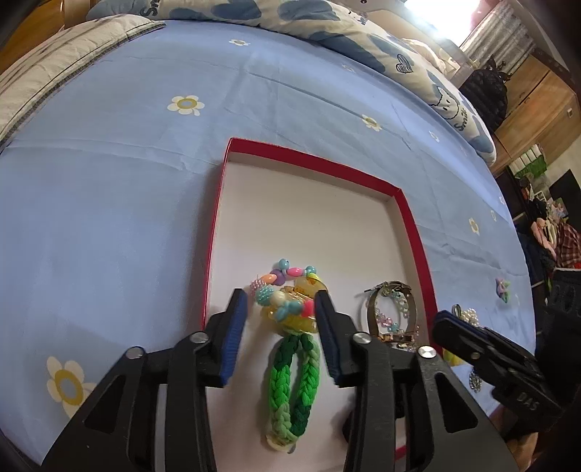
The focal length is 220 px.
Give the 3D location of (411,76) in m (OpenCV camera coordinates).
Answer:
(0.482, -0.600, 0.552)

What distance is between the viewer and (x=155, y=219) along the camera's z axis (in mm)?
156

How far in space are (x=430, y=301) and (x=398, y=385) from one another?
0.546 ft

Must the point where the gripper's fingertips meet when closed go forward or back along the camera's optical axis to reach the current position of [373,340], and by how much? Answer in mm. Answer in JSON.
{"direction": "back", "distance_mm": 54}

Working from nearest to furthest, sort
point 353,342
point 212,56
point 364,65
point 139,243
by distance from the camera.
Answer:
point 353,342 → point 139,243 → point 212,56 → point 364,65

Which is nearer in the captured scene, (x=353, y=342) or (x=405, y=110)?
(x=353, y=342)

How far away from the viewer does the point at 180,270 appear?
14.8 centimetres

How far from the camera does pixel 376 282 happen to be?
20.4 centimetres

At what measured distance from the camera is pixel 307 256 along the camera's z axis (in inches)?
7.48

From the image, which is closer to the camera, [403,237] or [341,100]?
[403,237]

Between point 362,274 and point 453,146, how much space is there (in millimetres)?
767

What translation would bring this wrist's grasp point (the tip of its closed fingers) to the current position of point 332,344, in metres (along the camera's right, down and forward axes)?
(0.020, 0.005, -0.052)

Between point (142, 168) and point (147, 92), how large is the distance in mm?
150

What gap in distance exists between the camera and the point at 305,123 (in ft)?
0.92

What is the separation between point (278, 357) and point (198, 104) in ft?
0.93

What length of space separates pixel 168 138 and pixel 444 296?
1.257ft

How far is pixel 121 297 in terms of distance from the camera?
12.2 centimetres

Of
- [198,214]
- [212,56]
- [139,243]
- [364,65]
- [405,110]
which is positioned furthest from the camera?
[364,65]

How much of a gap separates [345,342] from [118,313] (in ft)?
0.46

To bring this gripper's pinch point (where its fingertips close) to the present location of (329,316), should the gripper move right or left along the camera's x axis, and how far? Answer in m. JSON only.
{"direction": "right", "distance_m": 0.022}

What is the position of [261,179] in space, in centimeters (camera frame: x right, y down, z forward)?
(-1.8, -5.8, 20.9)

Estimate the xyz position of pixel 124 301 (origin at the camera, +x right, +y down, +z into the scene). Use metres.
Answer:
(-0.107, 0.042, 0.122)

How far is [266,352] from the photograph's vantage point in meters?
0.14

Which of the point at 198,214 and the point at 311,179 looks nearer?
the point at 198,214

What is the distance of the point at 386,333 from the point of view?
0.17 m

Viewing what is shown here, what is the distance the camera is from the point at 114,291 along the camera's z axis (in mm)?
122

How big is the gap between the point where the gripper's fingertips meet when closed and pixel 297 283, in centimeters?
2.3
